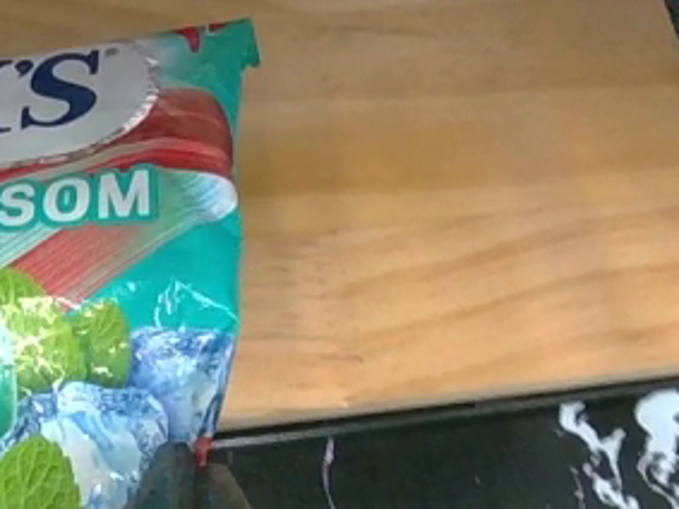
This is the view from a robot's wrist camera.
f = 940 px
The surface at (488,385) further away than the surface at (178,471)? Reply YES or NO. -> YES.
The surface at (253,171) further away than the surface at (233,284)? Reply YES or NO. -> YES.
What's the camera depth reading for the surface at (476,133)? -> 23.9 centimeters.
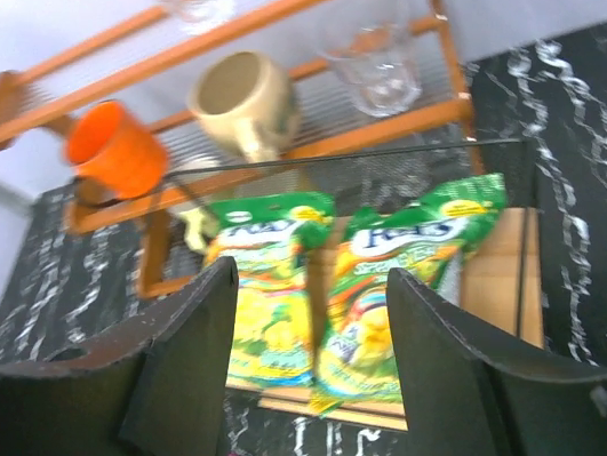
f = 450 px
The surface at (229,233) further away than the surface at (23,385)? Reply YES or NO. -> YES.
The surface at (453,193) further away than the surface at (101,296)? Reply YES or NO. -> NO.
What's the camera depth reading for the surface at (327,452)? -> 47.0 centimeters.
